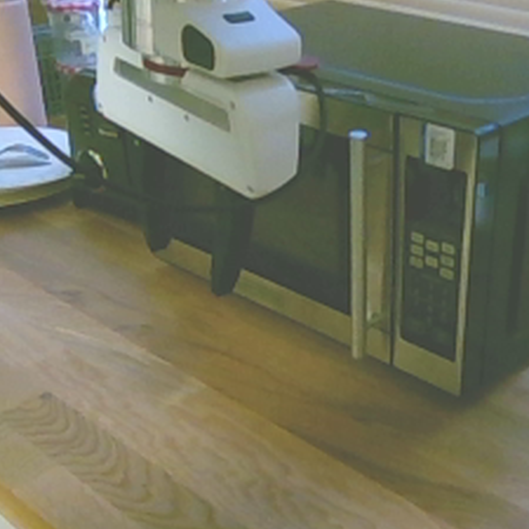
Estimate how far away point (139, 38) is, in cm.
59.7
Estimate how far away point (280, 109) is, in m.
0.587
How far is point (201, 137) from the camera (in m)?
0.626
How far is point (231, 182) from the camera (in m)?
0.617
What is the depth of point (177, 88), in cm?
63.4
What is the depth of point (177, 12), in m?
0.573
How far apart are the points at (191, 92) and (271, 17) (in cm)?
7.4
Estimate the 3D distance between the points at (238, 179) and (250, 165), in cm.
2.2
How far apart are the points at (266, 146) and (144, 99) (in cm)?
13.2
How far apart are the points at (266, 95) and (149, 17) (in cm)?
8.9
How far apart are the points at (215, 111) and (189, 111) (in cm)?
2.7
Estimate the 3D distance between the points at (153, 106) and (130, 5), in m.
0.083
